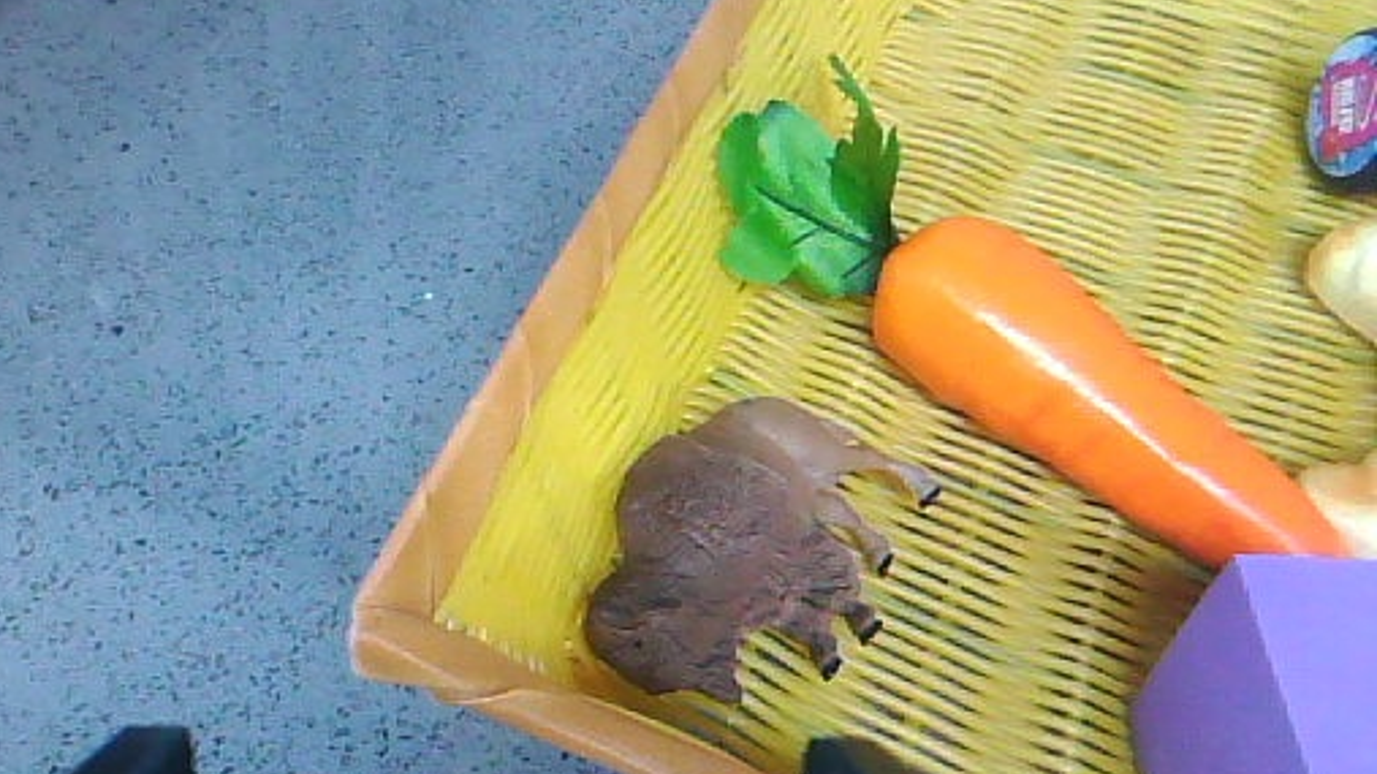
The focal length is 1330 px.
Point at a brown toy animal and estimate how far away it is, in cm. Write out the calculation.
Position in the image: (734, 506)
Opposite edges: (620, 502), (876, 615)
Span in the image = sqrt((876 - 620)^2 + (615 - 502)^2) = 280 px
Physical span ≈ 5.8 cm
Distance from the camera = focal length * physical span / span in the image = 1330 * 5.8 / 280 = 27.6 cm
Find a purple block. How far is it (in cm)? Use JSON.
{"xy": [1253, 721], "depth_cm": 24.0}
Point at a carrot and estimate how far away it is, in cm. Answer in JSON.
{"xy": [981, 316], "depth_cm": 32.3}
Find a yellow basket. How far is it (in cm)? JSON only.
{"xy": [1090, 58], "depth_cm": 43.2}
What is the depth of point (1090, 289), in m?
0.378
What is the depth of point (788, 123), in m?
0.344
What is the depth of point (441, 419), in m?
0.349
